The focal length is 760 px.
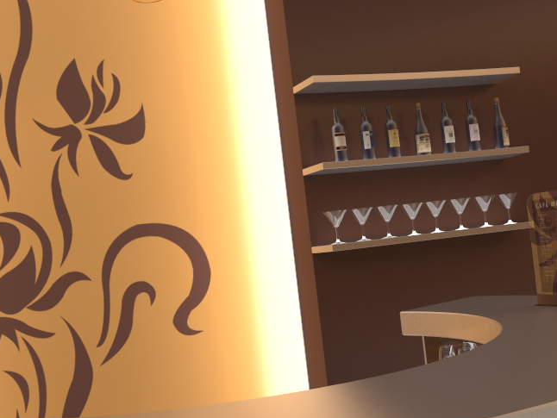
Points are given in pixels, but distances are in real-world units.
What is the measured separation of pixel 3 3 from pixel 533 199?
2.97 meters

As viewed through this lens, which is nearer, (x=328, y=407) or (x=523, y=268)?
(x=328, y=407)

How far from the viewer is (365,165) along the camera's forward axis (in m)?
4.00

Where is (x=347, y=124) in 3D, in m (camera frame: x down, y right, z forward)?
(-0.47, 0.38, 4.26)

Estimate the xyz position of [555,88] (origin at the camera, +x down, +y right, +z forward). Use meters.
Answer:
(-0.72, 1.66, 4.64)

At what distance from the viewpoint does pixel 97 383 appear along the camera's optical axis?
4.21 meters

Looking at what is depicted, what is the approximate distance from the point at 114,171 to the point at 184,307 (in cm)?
89

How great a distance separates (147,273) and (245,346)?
78 cm

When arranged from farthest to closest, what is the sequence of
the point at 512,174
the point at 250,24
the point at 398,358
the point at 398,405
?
the point at 250,24 > the point at 512,174 > the point at 398,358 > the point at 398,405

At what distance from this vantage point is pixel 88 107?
4356 millimetres

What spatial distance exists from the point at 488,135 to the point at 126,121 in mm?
2118

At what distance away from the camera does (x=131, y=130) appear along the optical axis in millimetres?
4470

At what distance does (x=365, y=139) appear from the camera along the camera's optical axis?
4117 millimetres

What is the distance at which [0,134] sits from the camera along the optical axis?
4.10 meters

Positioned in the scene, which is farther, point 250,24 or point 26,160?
point 250,24

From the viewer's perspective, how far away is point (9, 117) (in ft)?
13.5

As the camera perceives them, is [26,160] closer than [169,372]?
Yes

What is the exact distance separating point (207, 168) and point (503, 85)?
1.84 m

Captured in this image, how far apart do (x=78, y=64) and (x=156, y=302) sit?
142 cm

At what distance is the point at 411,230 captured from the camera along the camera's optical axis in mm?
4339

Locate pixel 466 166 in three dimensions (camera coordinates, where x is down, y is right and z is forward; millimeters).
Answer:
(-244, 1097, 4474)

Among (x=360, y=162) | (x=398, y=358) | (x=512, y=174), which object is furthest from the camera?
(x=512, y=174)

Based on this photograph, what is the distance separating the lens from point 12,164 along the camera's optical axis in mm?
4108
